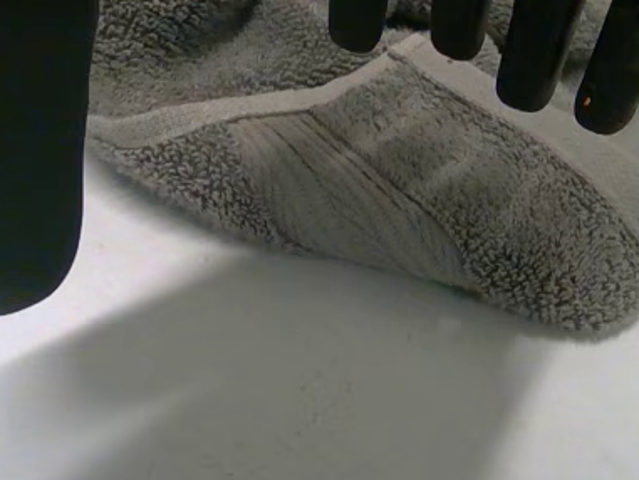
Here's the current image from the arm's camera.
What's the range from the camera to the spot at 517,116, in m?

Somewhere near 0.205m.

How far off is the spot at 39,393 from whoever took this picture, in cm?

Depth: 12.8cm.

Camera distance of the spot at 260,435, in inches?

5.4in, roughly.

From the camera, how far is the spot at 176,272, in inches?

Its depth is about 6.3in.

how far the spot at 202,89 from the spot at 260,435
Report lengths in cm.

That's roughly 10.9cm.

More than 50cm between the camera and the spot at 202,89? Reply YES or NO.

NO

